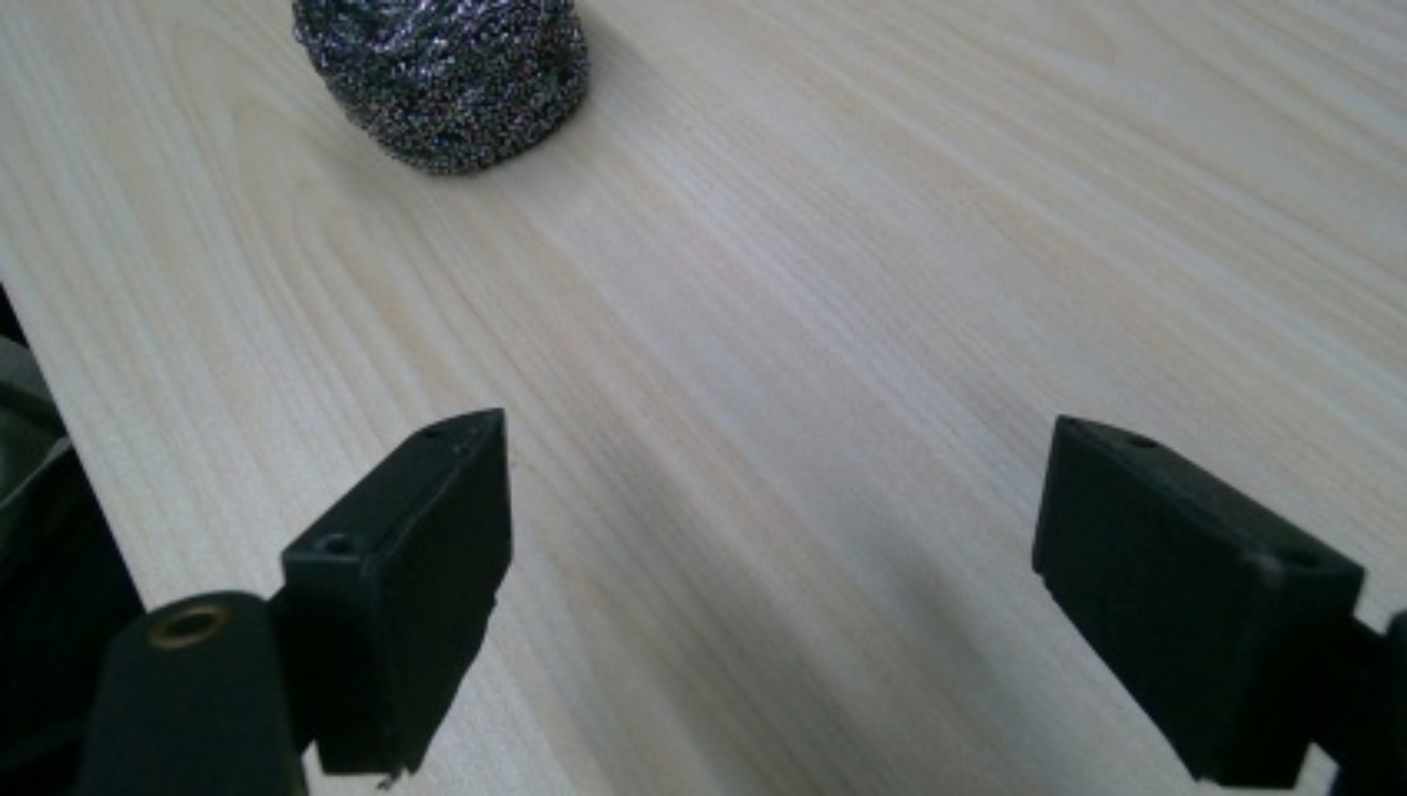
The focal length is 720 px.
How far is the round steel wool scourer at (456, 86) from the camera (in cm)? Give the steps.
Actual size ≈ 5.6 cm
Edge pixels: (330, 86), (585, 86)
Size in pixels = 585 - 330 = 255 px
Distance from the camera = focal length * actual size / size in pixels = 720 * 5.6 / 255 = 15.8 cm
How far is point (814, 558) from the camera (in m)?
0.13
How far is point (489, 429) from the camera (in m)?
0.09
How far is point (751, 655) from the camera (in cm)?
12.5
